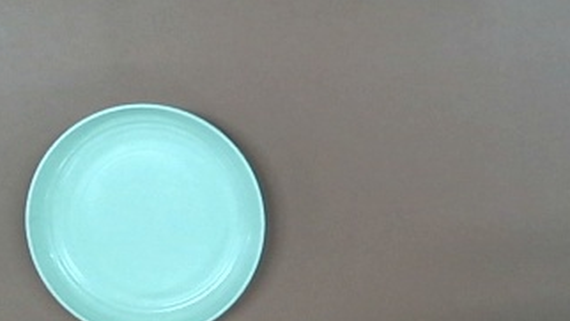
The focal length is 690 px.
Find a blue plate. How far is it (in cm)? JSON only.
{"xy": [144, 213], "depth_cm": 58.6}
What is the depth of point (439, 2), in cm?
56.2
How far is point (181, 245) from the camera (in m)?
0.589
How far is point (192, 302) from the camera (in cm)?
59.1
